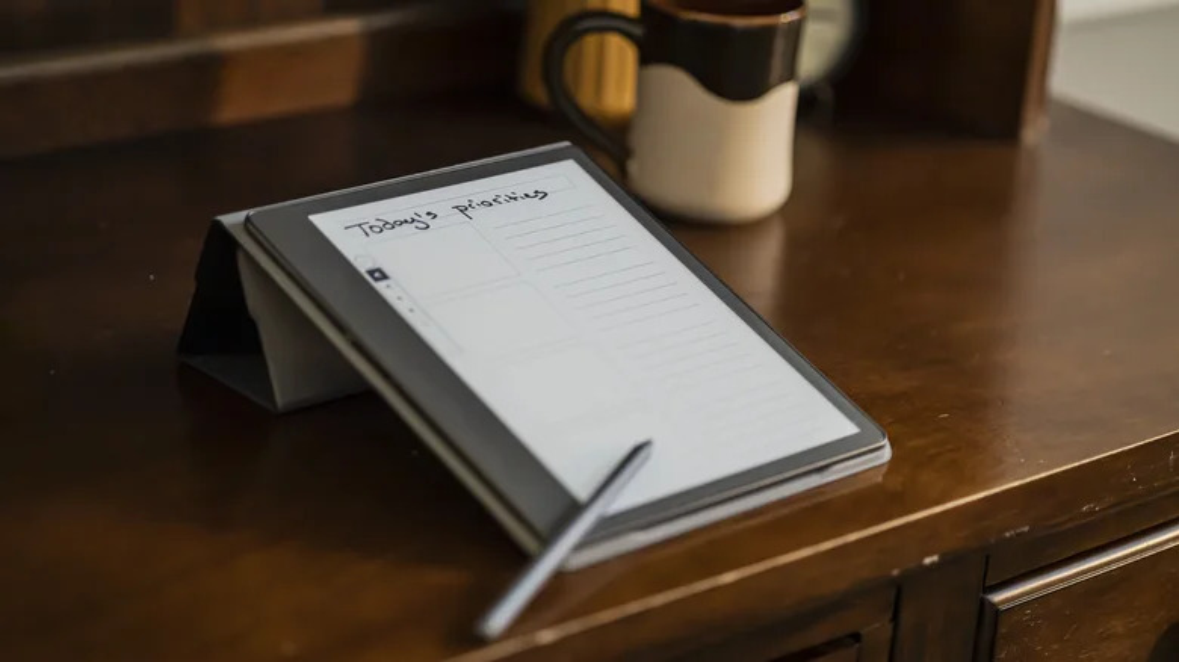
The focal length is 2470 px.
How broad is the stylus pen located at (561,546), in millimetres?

I'd estimate 8 mm.

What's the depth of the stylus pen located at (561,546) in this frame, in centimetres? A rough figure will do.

Around 99 cm.

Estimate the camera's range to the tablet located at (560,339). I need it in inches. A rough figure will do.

43 in.

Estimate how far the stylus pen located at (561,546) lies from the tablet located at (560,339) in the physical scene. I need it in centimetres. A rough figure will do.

roughly 13 cm

